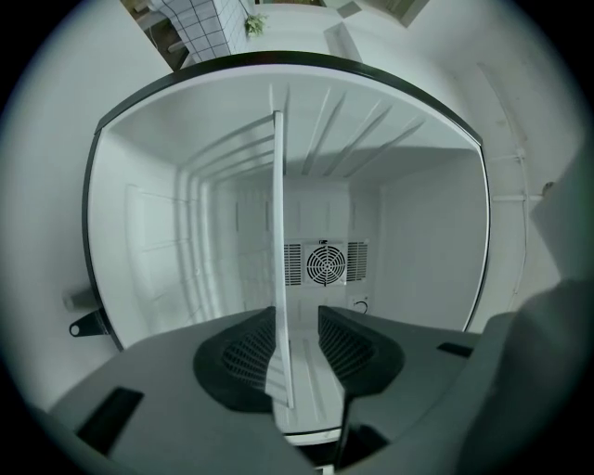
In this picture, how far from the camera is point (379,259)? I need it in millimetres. 301
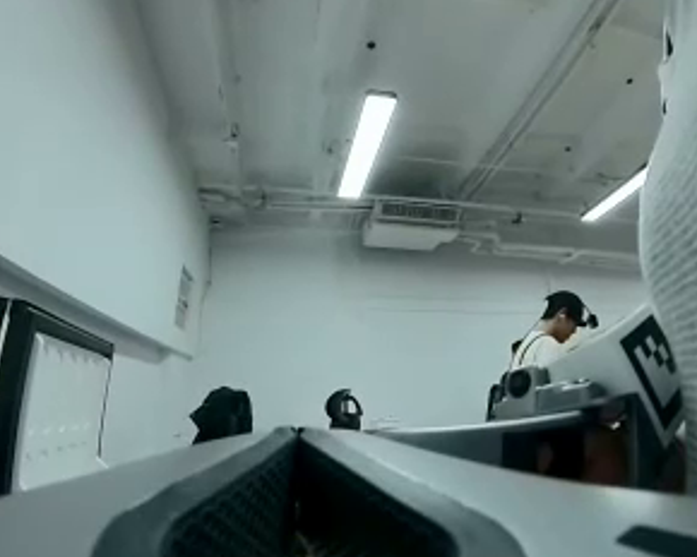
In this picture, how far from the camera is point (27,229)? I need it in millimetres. 1044
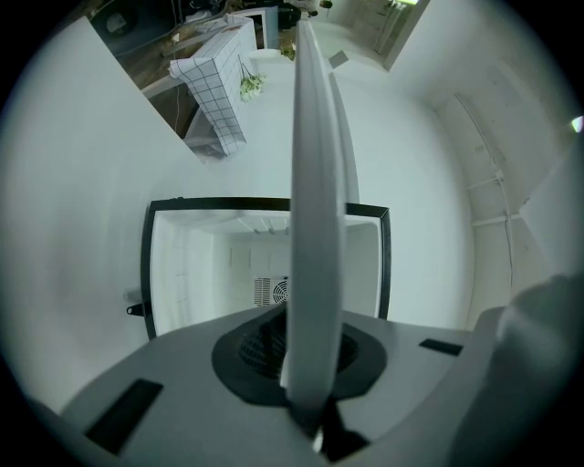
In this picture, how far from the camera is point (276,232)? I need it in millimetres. 374
